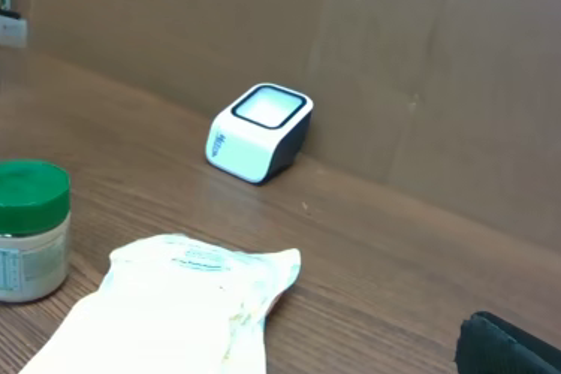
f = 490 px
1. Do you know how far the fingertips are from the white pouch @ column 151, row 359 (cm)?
Around 21.8 centimetres to the white pouch @ column 151, row 359.
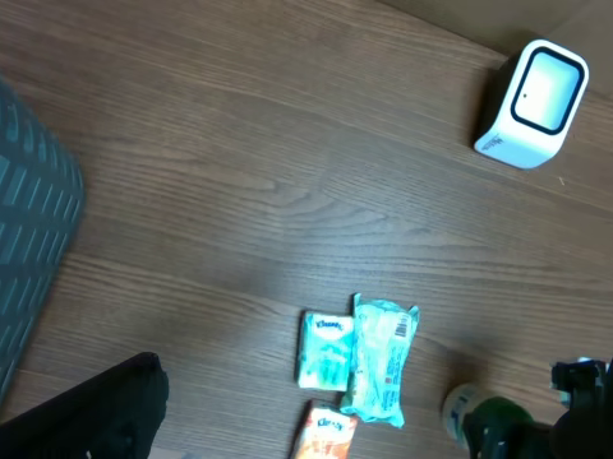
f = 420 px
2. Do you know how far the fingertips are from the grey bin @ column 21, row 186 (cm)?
Around 28.5 centimetres to the grey bin @ column 21, row 186.
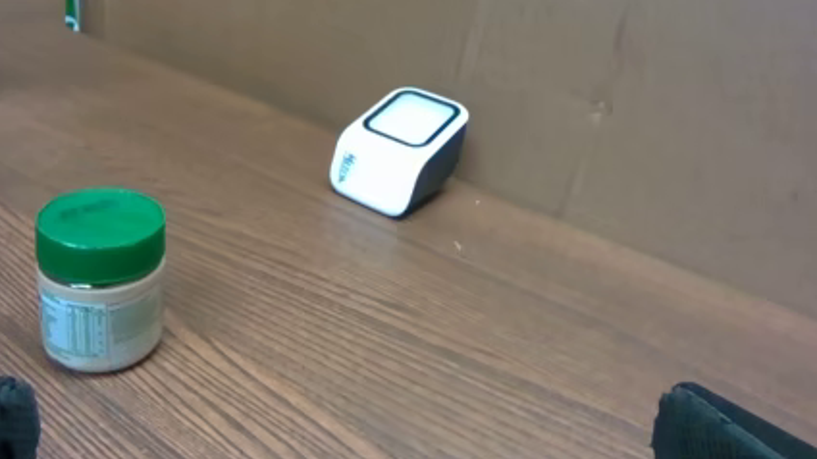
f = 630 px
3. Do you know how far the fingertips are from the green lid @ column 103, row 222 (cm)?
Around 27.2 centimetres to the green lid @ column 103, row 222.
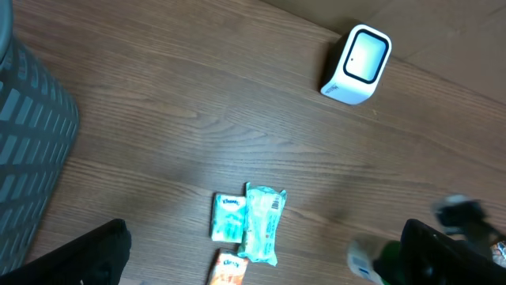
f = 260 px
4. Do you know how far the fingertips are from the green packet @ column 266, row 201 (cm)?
Around 35.6 centimetres to the green packet @ column 266, row 201.
